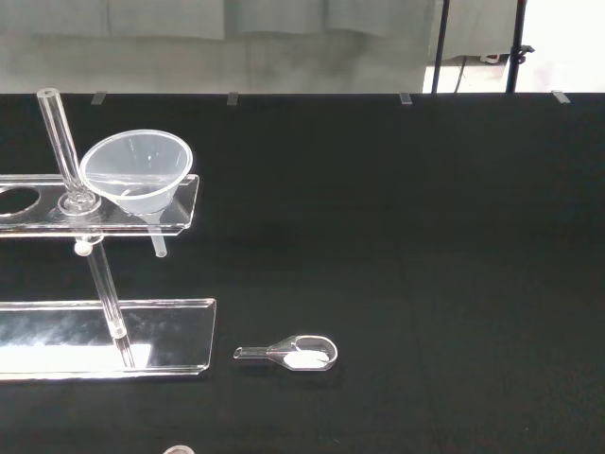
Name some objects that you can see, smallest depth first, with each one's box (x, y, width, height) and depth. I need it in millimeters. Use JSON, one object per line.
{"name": "clear plastic funnel", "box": [79, 130, 114, 126], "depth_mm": 521}
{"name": "clear plastic scoop", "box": [233, 335, 104, 36], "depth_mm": 602}
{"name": "clear acrylic funnel stand", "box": [0, 89, 216, 291], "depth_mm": 620}

